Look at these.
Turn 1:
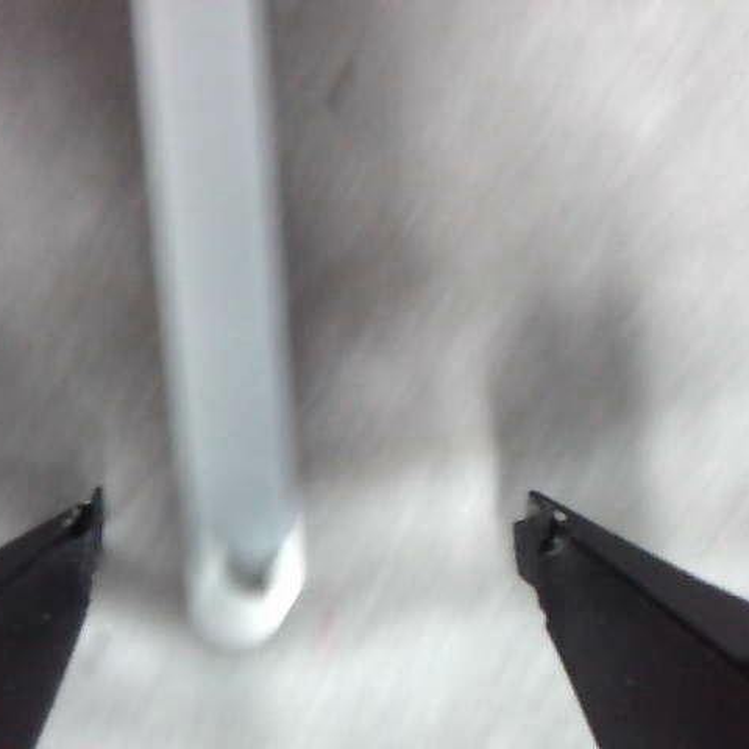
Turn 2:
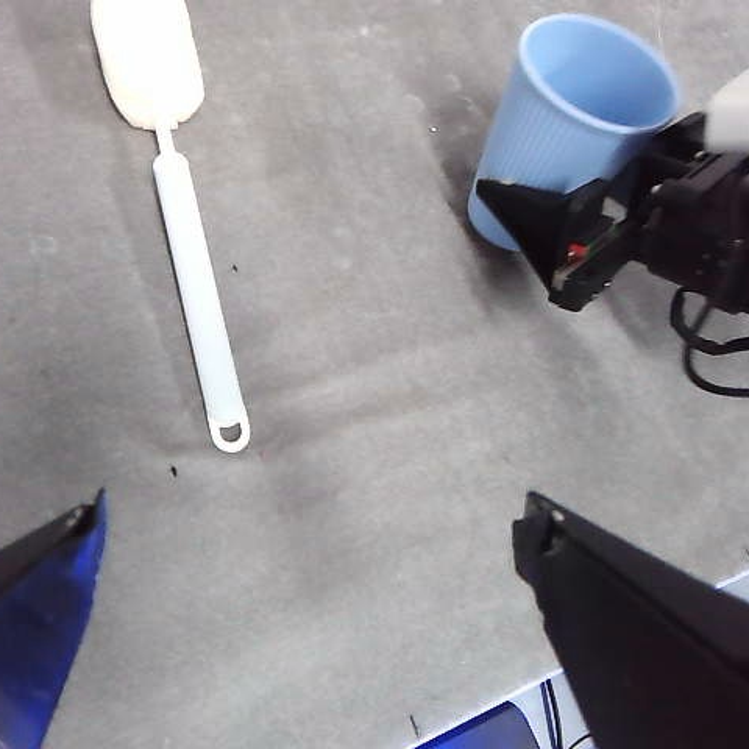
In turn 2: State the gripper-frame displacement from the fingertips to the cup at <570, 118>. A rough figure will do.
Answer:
Right 12 centimeters / up 7 centimeters / forward 25 centimeters
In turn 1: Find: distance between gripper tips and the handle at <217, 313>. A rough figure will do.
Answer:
4 centimeters
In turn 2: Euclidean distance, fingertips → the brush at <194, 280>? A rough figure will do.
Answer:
25 centimeters
